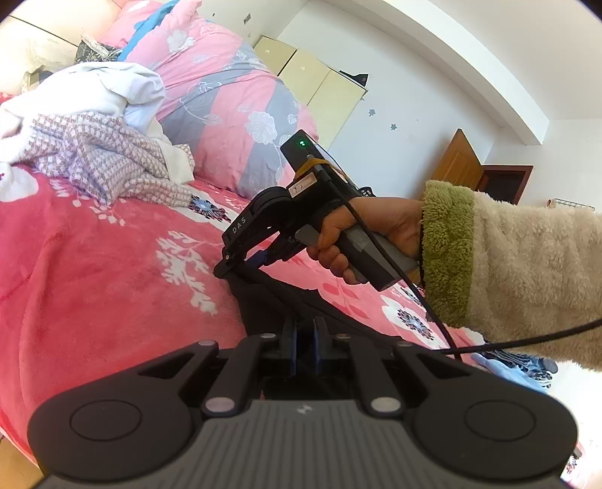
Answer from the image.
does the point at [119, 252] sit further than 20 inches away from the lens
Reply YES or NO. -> NO.
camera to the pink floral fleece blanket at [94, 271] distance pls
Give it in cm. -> The pink floral fleece blanket at [94, 271] sits about 18.2 centimeters away.
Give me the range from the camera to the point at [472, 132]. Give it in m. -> The point at [472, 132] sits about 2.654 meters away.
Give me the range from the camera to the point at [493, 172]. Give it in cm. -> It's roughly 254.3 centimeters from the lens.
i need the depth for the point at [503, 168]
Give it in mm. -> The depth is 2325 millimeters.
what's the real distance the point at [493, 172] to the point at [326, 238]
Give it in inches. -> Best guess: 128.1 inches.
